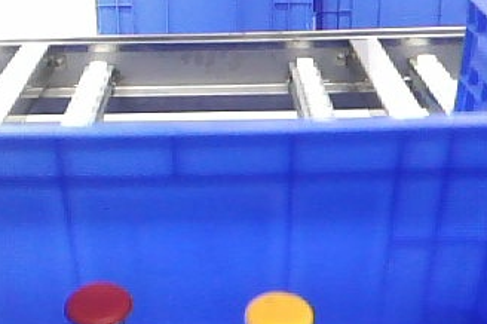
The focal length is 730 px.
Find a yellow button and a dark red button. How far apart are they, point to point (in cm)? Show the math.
Yellow button: pixel (279, 317), depth ≈ 40.9 cm
Dark red button: pixel (97, 305), depth ≈ 42.4 cm
Difference across the image ≈ 10.5 cm
Depth difference = 42.4 − 40.9 = 1.5 cm
Straight-line distance = √(difference across the image² + depth difference²) = √(10.5² + 1.5²) = 10.6 cm
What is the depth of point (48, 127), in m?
0.44
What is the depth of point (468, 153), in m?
0.43
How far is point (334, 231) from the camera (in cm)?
46.3
